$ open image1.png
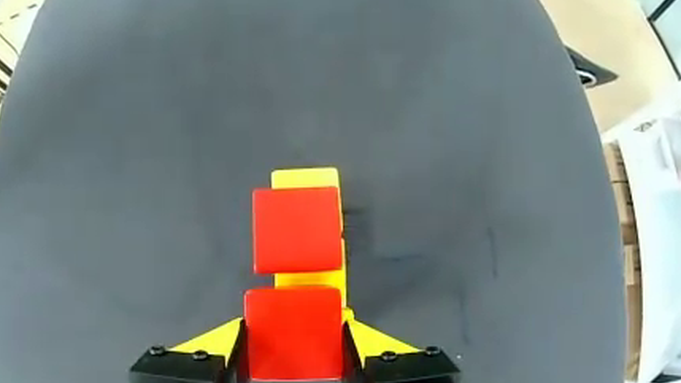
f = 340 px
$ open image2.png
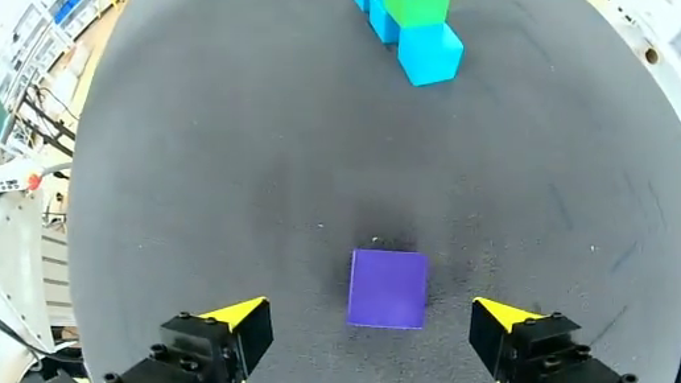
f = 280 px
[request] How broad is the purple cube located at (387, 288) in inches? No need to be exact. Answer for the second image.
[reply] Approx. 1 in.
